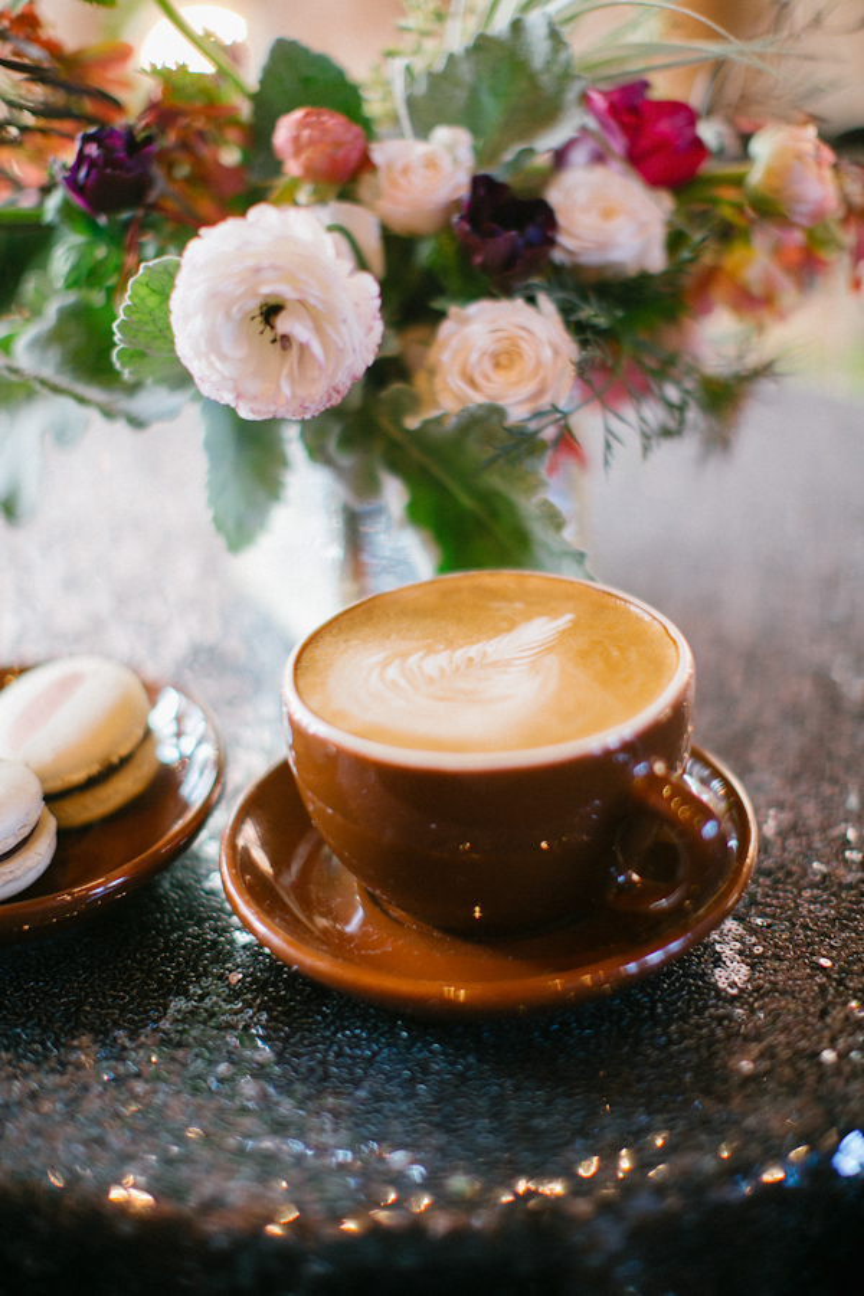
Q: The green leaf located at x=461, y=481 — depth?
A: I'd say 491 millimetres.
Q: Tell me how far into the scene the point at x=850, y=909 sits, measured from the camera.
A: I'd estimate 395 millimetres.
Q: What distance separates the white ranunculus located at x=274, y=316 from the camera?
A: Looks like 429 millimetres.
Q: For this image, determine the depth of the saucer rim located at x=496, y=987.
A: Roughly 332 millimetres.
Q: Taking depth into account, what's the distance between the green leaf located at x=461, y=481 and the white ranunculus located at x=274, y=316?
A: Roughly 102 millimetres in a straight line.
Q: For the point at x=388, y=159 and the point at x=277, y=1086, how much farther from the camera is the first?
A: 142 millimetres behind.
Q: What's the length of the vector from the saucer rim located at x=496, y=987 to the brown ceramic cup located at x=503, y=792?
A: Around 51 millimetres, point to point.
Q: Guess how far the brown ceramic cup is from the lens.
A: Looks like 334 millimetres.
